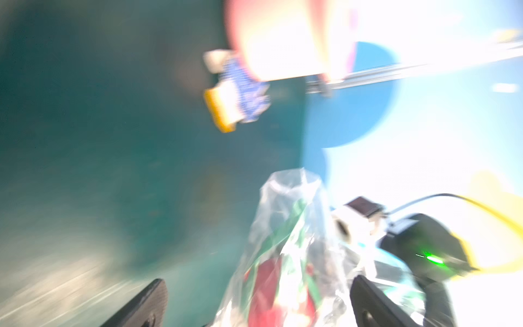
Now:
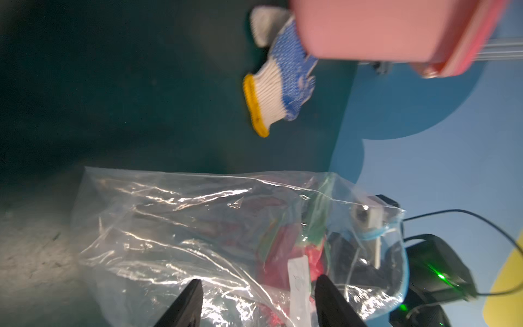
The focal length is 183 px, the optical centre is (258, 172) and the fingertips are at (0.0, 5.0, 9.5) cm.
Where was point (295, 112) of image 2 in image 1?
[251, 117]
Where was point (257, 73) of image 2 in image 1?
[213, 88]
